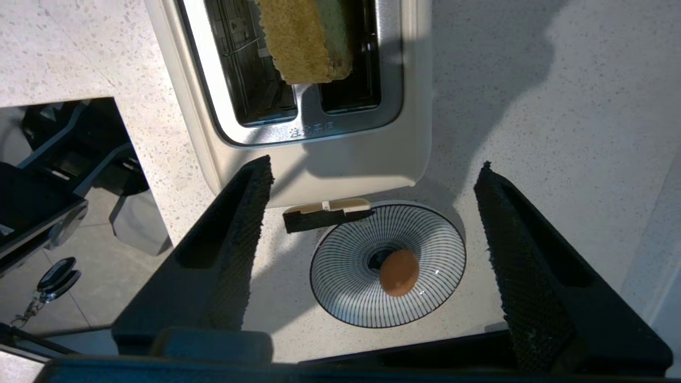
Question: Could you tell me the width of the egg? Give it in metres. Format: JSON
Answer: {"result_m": 0.043}

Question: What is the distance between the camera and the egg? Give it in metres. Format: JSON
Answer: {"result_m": 0.381}

